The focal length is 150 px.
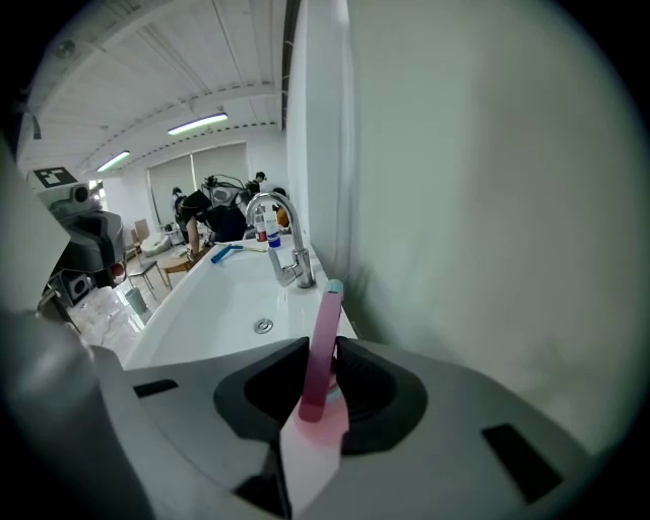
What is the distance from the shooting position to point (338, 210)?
2.201 ft

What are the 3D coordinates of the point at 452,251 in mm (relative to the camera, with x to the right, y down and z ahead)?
(235, -20, 238)

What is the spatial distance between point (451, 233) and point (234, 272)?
28.35 inches

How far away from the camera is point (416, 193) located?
300 millimetres

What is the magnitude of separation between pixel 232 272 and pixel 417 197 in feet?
2.281

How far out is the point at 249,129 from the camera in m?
2.910

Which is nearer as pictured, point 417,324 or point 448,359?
point 448,359

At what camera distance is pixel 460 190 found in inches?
7.78

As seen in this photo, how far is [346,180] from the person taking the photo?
0.610m

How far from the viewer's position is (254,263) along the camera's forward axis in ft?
2.064

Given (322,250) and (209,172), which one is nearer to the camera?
(322,250)

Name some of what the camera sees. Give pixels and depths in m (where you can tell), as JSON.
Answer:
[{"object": "slim pink spray bottle", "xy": [327, 315]}, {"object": "chrome faucet", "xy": [303, 268], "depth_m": 0.429}]

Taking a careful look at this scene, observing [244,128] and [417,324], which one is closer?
[417,324]

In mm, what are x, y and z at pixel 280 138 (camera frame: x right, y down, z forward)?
(-1151, -3146, 3188)

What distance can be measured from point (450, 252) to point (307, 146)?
609mm

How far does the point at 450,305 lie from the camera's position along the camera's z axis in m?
0.249

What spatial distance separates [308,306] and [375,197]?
1.297 feet

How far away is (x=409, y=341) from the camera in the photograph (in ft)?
1.234
